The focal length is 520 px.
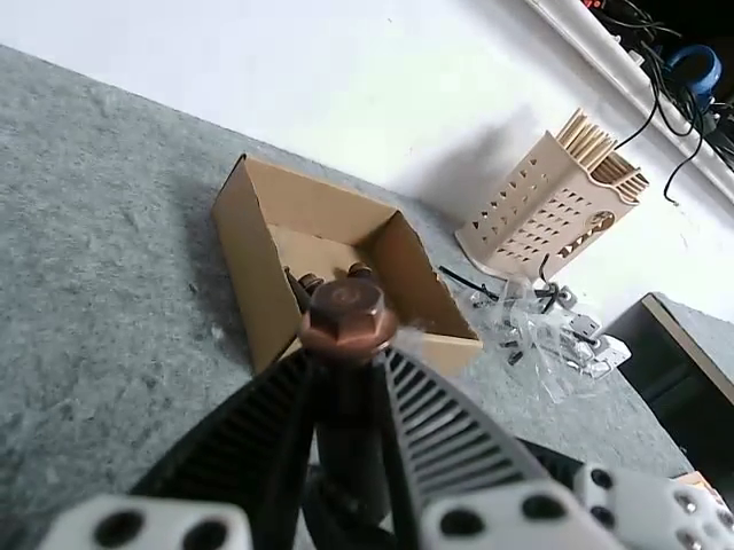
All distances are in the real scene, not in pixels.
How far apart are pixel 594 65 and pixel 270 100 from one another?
37.5cm

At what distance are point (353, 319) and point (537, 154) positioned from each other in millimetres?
514

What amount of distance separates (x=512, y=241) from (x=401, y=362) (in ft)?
1.632

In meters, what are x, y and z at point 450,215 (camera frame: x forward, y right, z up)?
(0.669, 0.108, 0.078)

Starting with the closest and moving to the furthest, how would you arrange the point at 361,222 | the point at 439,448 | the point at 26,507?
the point at 439,448, the point at 26,507, the point at 361,222

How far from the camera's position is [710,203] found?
3.164ft

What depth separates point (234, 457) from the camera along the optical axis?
0.090m

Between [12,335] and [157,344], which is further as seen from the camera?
[157,344]

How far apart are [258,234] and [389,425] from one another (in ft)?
0.753

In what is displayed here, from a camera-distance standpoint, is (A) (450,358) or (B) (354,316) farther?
(A) (450,358)

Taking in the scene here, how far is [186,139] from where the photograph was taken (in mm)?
416

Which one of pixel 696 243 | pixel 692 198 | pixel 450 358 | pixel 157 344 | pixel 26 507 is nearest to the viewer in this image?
pixel 26 507

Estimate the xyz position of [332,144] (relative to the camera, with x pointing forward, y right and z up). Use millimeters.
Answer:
(532, -36, 135)

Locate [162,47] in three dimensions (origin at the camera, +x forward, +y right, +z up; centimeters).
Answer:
(40.4, -15.9, 17.8)

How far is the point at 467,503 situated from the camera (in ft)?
0.245

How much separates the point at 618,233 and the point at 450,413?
3.023ft

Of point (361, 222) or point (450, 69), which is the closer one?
point (361, 222)

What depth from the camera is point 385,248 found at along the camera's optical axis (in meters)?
0.445

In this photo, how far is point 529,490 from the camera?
7.7 cm

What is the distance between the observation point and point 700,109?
2.526 ft

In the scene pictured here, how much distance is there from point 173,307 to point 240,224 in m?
0.074

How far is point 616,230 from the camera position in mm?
900

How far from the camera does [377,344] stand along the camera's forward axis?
11.5 centimetres
